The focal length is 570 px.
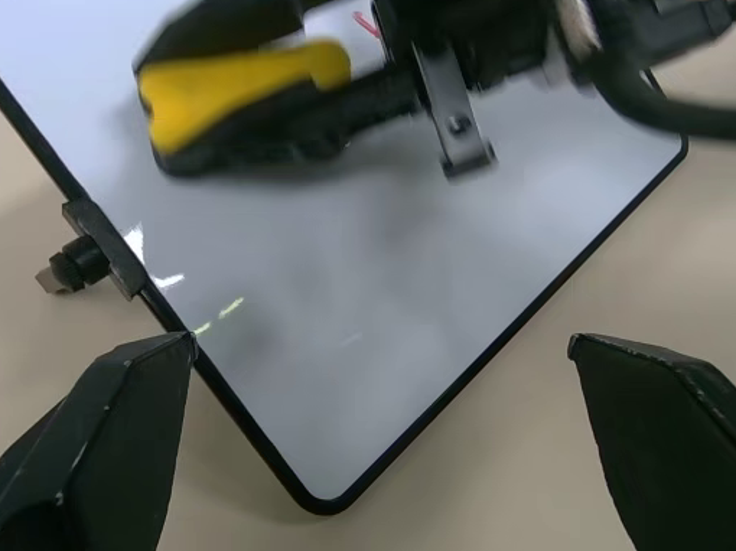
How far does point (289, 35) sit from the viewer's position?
6.74 inches

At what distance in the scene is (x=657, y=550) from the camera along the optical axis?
79 millimetres

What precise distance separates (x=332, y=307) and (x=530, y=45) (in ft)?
0.314

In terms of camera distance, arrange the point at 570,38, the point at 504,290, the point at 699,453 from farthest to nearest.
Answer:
the point at 504,290 → the point at 570,38 → the point at 699,453

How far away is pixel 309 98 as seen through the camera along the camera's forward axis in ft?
0.510

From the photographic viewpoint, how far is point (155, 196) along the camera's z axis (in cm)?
17.1

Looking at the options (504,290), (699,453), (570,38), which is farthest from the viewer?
(504,290)

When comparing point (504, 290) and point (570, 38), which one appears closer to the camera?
point (570, 38)

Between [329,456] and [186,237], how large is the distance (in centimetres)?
8.2

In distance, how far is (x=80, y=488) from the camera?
5.8 centimetres

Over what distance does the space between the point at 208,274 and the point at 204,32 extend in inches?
2.71

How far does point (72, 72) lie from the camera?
168mm

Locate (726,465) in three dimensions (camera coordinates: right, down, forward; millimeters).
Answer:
(42, 22, 67)

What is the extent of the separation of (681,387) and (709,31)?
0.320 ft

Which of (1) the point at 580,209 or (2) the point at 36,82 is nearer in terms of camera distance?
(2) the point at 36,82

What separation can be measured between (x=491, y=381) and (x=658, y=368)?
0.136 metres

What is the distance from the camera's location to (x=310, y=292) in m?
0.185

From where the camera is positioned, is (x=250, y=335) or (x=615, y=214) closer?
(x=250, y=335)

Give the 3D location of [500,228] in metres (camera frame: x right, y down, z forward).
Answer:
(0.051, -0.018, 0.223)

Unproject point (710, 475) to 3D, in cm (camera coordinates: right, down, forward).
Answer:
(4.2, 2.5, 7.0)

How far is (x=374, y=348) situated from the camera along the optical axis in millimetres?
192

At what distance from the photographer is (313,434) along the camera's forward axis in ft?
0.576

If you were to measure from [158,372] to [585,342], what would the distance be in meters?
0.075
